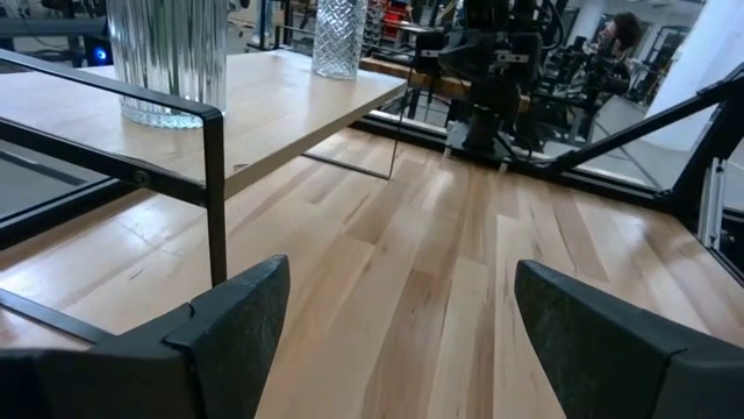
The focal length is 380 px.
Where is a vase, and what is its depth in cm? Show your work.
Position in the image: (342, 50)
Edges: (315, 35), (361, 40)
Apparent size = √((361 - 315)² + (40 - 35)²) = 46 px
Actual size ≈ 5.4 cm
Distance from the camera = focal length × actual size / apparent size = 380 × 5.4 / 46 = 44.6 cm
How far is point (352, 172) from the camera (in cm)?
58.7
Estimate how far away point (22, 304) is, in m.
0.277
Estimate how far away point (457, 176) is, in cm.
64.7
